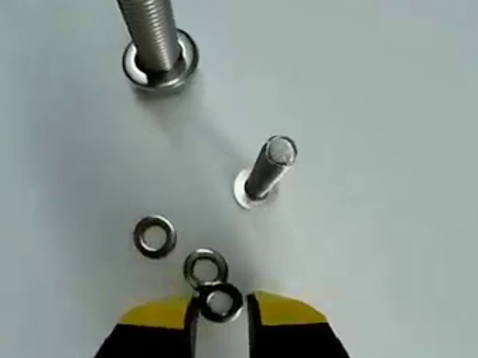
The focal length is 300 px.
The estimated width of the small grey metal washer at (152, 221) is 1.9 centimetres.
